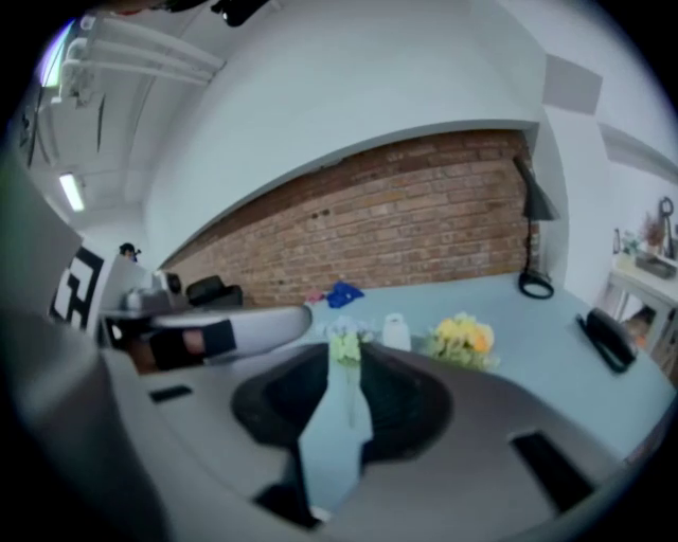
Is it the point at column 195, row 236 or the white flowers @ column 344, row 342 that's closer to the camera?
The white flowers @ column 344, row 342

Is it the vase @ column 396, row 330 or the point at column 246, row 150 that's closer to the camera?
The vase @ column 396, row 330

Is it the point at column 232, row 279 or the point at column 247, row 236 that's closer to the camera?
The point at column 247, row 236

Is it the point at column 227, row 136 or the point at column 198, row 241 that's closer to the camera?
The point at column 227, row 136

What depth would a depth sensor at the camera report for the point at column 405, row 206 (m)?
0.666m

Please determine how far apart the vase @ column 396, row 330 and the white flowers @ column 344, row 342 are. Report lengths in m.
0.135m

